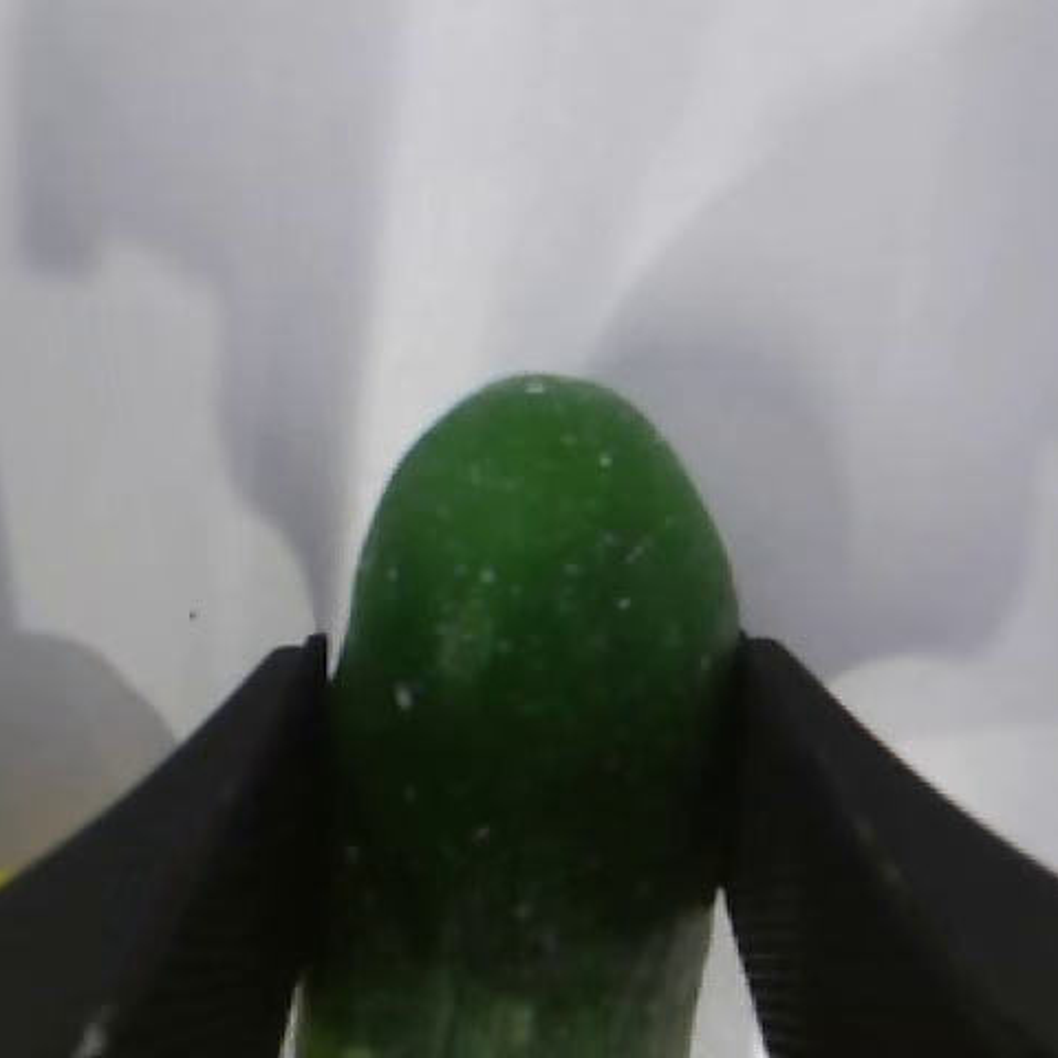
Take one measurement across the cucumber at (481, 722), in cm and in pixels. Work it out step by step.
True size: about 3.7 cm
Edges: (331, 707), (717, 746)
Size in the image = sqrt((717 - 331)^2 + (746 - 707)^2) = 388 px
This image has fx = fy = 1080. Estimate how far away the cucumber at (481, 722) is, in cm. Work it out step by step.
Depth = focal length * true size / size in the image = 1080 * 3.7 / 388 = 10.3 cm
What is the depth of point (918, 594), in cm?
12.9
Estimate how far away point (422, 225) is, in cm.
13.5
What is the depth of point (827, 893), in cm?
8.4
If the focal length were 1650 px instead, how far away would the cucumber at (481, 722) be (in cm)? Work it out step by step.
Depth = focal length * true size / size in the image = 1650 * 3.7 / 388 = 15.7 cm
